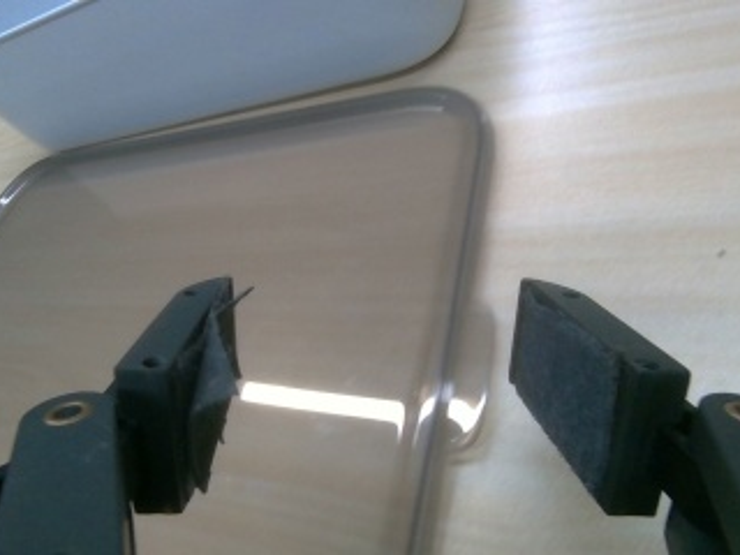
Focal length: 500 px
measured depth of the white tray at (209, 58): 9.3 inches.
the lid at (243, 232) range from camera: 8.5 inches.
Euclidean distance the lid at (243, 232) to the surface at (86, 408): 6.2 inches.
